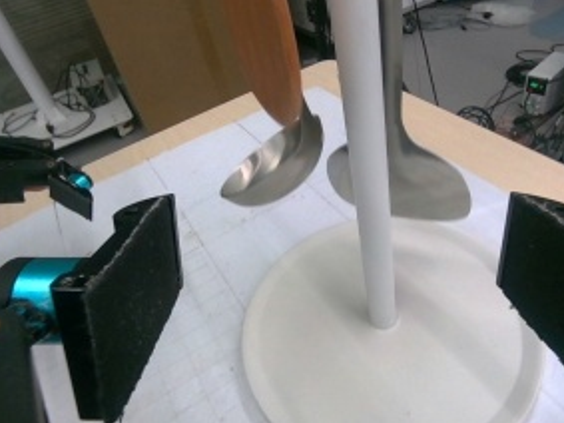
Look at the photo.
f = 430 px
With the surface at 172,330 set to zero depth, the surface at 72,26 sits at 185.8 cm.
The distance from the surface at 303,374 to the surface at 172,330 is 12.3 cm.
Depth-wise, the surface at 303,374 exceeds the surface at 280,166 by 5.0 cm.
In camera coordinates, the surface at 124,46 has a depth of 171.9 cm.
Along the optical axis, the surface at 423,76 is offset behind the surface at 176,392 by 163.0 cm.
